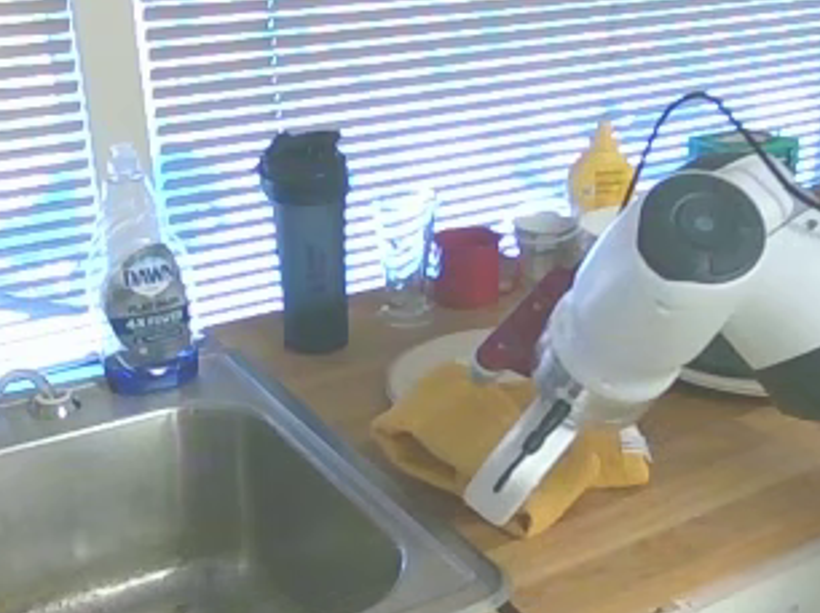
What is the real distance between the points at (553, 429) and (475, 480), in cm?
6.7
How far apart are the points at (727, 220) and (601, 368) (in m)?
0.119
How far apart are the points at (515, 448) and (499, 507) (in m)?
0.050
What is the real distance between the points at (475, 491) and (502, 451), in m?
0.046
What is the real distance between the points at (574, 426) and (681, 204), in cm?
18.3
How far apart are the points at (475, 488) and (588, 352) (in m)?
0.133
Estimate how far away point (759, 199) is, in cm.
60.1
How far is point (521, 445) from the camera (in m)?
0.673
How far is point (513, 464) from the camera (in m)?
0.670
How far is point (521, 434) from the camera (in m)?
0.693
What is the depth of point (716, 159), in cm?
65.2
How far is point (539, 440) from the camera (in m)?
0.675
